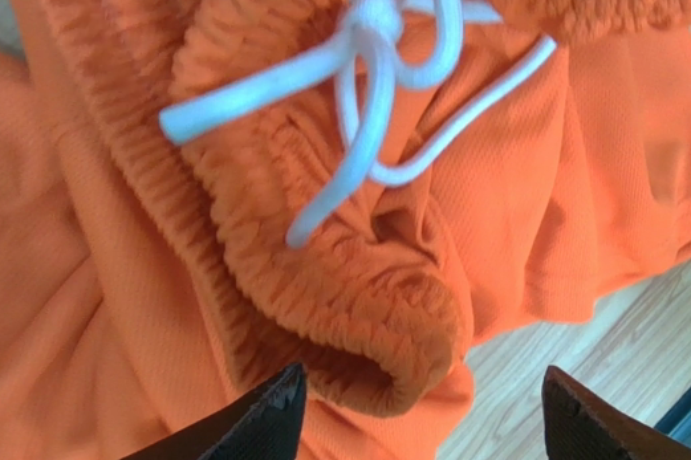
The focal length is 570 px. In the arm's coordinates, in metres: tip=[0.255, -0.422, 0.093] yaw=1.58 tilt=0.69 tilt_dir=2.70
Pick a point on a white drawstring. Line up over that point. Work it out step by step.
White drawstring: pixel (369, 32)
Spot straight below the gripper: (422, 374)
Error right in the image ≈ -0.015 m
Error up in the image ≈ 0.079 m
Image right, in the arm's axes = (cos(yaw), sin(yaw)) = (cos(1.58), sin(1.58)) = (-0.009, 1.000)
Image up, in the arm's axes = (-sin(yaw), cos(yaw)) = (-1.000, -0.009)
Move = error right × image right + error up × image up = -0.015 × (-0.009, 1.000) + 0.079 × (-1.000, -0.009) = (-0.079, -0.016) m
Target = tip + move = (0.255, -0.422) + (-0.079, -0.016) = (0.176, -0.438) m
Distance to move = √((-0.079)² + (-0.016)²) = 0.081 m
Lined up before moving (within 0.02 m)? 0.081 ≥ 0.02, so no
